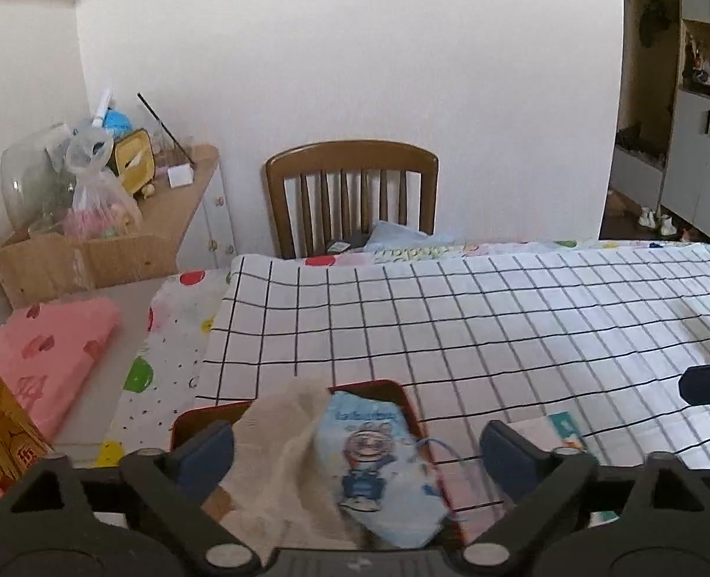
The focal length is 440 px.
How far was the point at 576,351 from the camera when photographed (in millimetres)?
436

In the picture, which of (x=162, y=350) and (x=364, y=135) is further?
(x=364, y=135)

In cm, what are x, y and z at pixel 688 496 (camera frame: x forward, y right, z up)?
(6.3, 6.8, -4.1)

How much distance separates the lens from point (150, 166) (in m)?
0.933

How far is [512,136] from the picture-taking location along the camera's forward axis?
1236 mm

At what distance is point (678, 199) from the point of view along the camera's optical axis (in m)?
2.168

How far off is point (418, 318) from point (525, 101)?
1012 mm

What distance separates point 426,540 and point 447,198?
3.989 ft

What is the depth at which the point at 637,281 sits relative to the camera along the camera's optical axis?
0.549m

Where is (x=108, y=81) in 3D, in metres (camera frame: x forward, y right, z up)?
(0.966, -0.667, 0.579)

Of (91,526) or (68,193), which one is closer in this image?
(91,526)

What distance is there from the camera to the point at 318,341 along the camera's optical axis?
474 millimetres

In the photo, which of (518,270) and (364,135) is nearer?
(518,270)

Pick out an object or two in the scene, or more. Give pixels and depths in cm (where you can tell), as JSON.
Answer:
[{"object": "red box", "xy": [413, 409]}, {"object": "blue cartoon-print pouch", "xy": [375, 471], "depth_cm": 23.3}, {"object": "wooden chair", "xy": [352, 195], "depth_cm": 121.4}, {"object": "tissue pack", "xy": [557, 430], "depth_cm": 32.6}, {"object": "cream mesh cloth", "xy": [275, 459]}]

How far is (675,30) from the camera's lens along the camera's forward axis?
77.79 inches

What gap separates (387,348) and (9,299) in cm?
65.3

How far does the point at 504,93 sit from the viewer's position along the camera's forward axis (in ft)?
3.808
